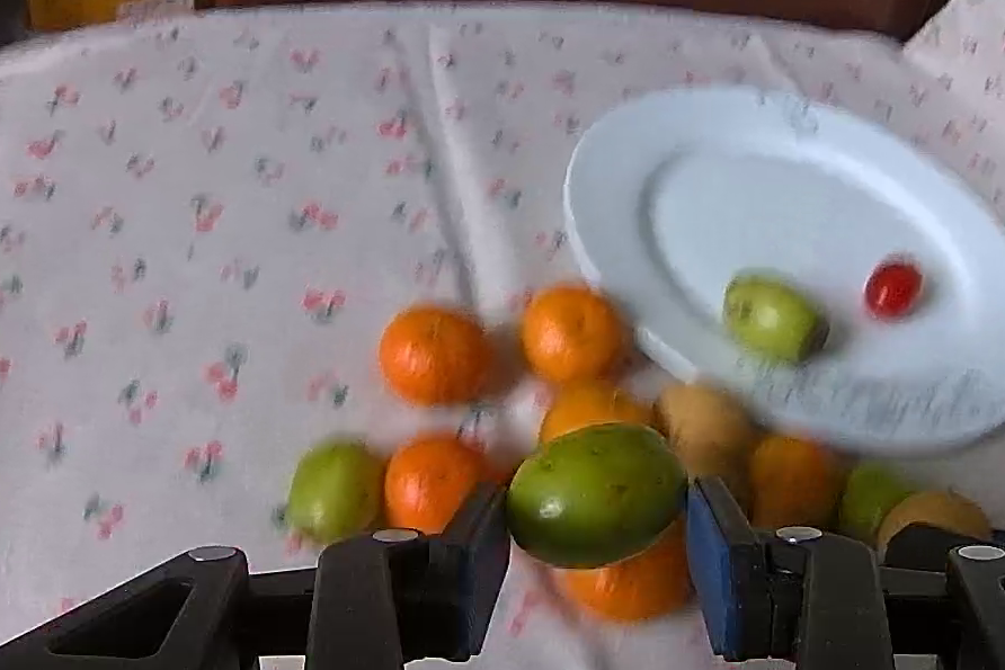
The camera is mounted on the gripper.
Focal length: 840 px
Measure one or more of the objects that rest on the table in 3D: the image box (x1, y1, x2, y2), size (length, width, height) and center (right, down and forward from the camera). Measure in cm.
- orange fruit: [377, 305, 491, 405]; [3.1, 2.3, 2.1]; [-2.0, 0.9, 24.5] cm

